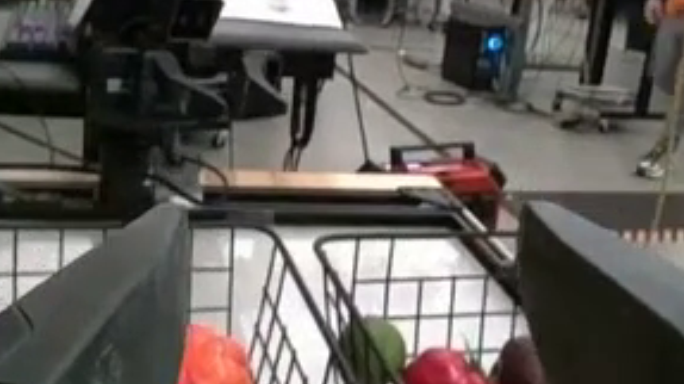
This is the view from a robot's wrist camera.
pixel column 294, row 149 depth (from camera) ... 1.85m.
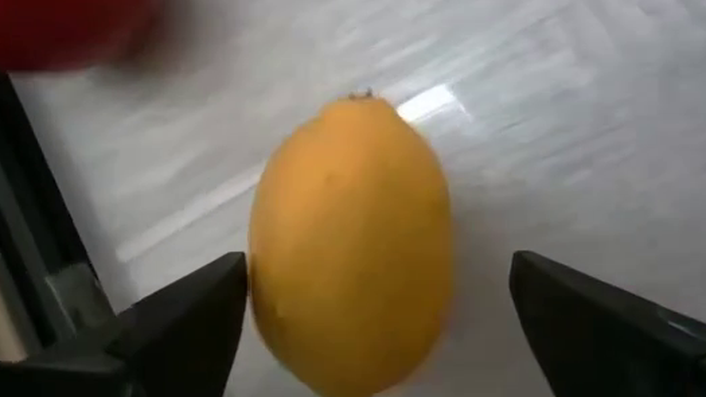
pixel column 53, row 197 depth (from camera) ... 0.16m.
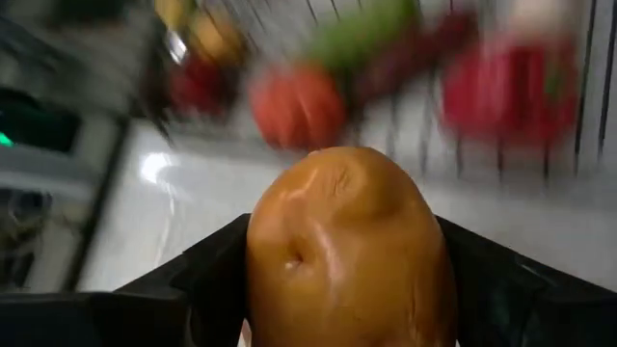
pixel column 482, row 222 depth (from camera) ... 0.22m.
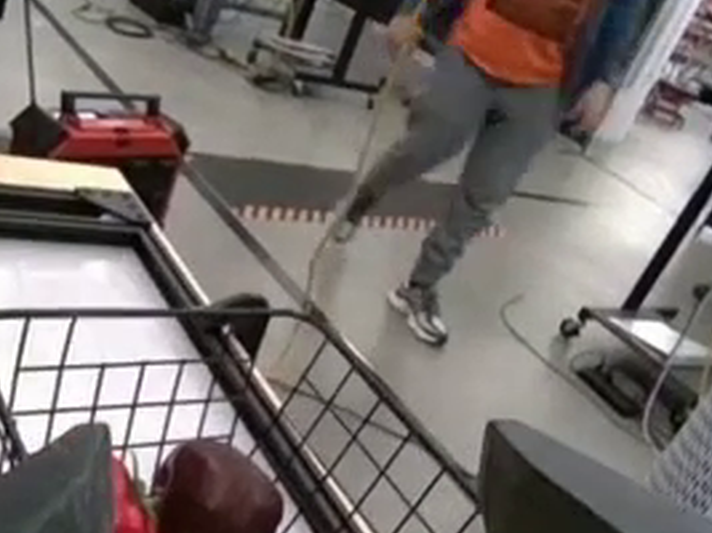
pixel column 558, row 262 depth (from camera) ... 4.40m.
